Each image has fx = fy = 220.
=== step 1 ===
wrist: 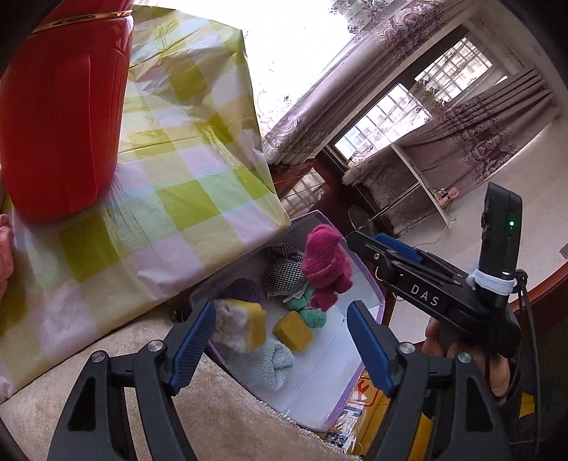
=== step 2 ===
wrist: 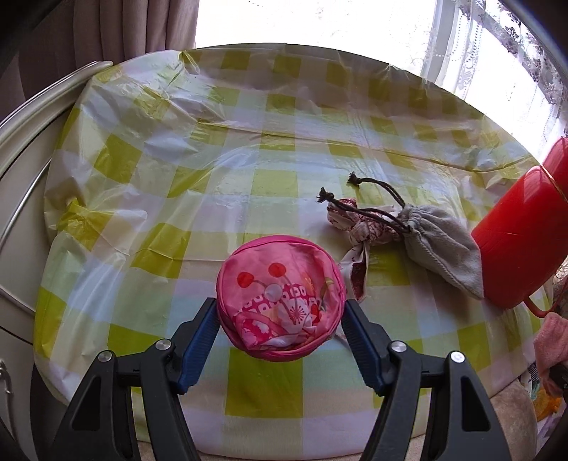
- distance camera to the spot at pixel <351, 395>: 133 mm
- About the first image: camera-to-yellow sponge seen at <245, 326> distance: 217 mm
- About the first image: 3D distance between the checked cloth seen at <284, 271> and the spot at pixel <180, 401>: 294 mm
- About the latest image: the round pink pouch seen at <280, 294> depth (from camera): 99 mm
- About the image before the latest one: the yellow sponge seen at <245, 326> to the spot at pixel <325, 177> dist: 1927 mm
